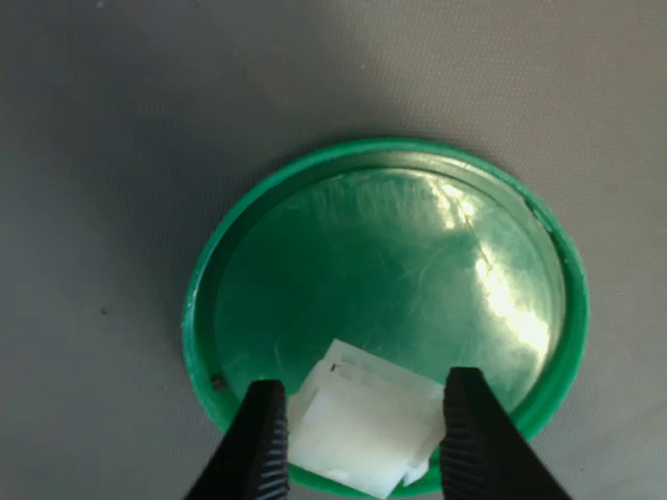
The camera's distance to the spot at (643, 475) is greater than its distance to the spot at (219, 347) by 0.023 metres.
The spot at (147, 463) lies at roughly 0.164 metres from the camera.
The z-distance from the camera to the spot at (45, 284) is 0.146 metres.
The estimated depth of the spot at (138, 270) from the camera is 0.146 metres.
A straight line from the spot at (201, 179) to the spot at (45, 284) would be 0.044 metres long.
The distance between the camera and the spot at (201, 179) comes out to 0.139 metres.
